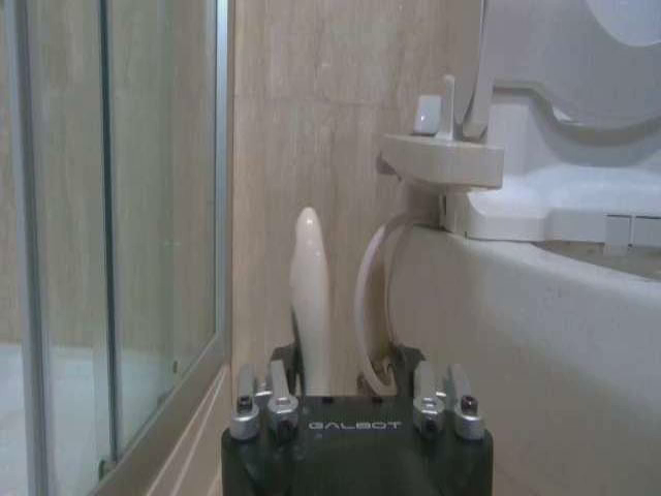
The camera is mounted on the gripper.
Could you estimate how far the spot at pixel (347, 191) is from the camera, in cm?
71.6 cm
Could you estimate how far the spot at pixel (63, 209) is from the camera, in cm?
33.8 cm
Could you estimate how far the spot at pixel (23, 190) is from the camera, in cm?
30.2 cm
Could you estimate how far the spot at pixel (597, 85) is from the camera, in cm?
40.8 cm
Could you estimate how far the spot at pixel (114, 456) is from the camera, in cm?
43.5 cm
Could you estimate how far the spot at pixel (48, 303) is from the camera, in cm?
33.6 cm
